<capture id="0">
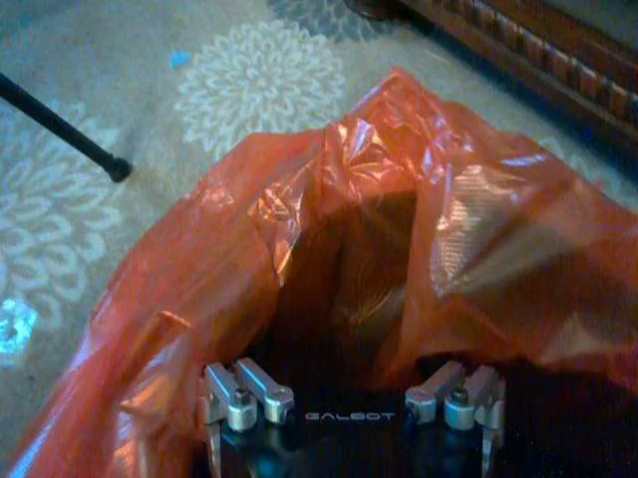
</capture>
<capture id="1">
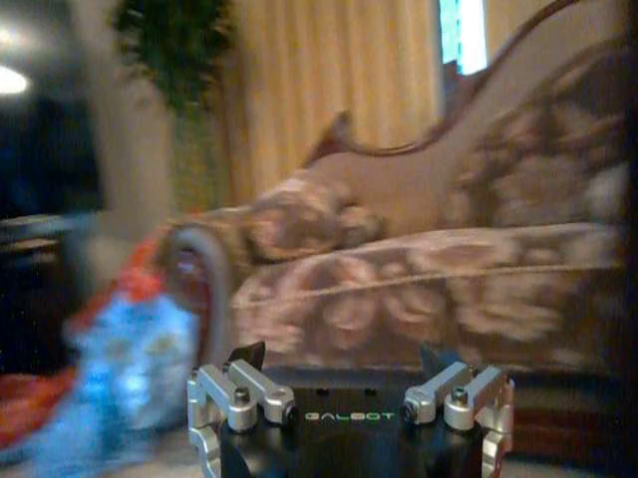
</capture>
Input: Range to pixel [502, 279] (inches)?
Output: Around 28.4 inches
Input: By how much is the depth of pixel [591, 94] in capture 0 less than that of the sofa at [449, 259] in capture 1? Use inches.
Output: 13.4 inches
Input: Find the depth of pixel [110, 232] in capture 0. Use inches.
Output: Around 19.6 inches
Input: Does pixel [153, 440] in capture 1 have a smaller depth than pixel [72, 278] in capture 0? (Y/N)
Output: N
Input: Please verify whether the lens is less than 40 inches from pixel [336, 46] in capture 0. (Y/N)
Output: Y
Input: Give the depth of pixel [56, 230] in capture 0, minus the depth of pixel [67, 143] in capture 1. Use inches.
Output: -62.6 inches
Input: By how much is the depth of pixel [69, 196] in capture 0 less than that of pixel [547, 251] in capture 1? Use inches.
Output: 7.6 inches
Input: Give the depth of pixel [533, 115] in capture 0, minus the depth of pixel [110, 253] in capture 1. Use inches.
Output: -67.8 inches
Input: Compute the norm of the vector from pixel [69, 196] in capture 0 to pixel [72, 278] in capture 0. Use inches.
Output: Around 4.9 inches
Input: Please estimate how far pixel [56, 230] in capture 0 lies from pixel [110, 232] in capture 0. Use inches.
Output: Around 3.3 inches
